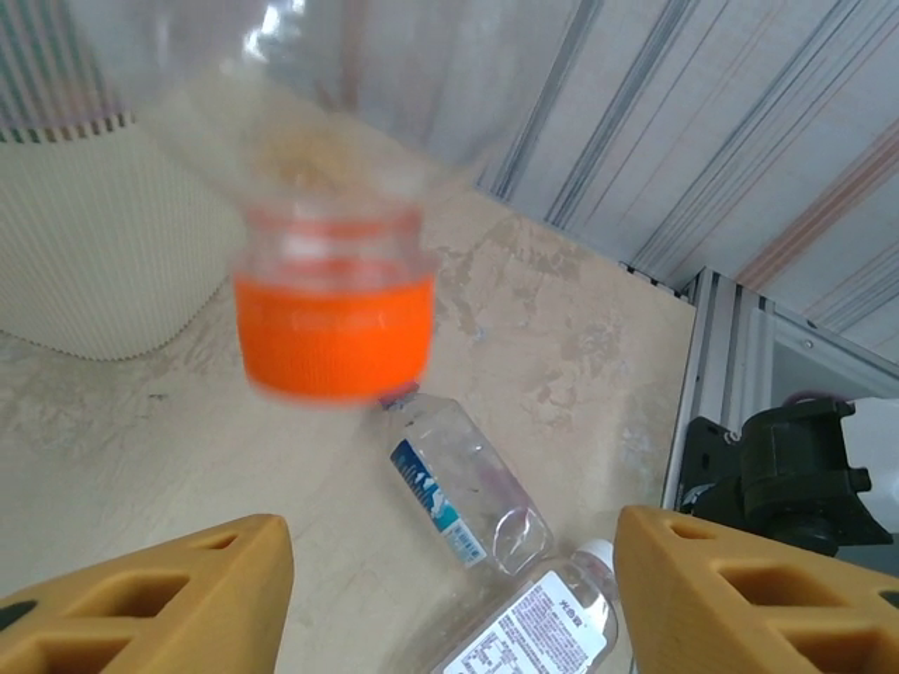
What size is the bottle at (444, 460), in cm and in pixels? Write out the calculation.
Actual span ≈ 13.8 cm
Edge pixels: (398, 397), (523, 567)
Span in pixels = √((523 - 398)² + (567 - 397)²) = 211 px
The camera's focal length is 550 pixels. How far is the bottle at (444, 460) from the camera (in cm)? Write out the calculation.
Depth = focal length × actual span / span in pixels = 550 × 13.8 / 211 = 36.0 cm
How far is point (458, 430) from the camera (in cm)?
37.1
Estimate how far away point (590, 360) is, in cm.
50.8
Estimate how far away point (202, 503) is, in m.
0.353
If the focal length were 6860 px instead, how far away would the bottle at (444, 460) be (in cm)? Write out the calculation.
Depth = focal length × actual span / span in pixels = 6860 × 13.8 / 211 = 448.7 cm
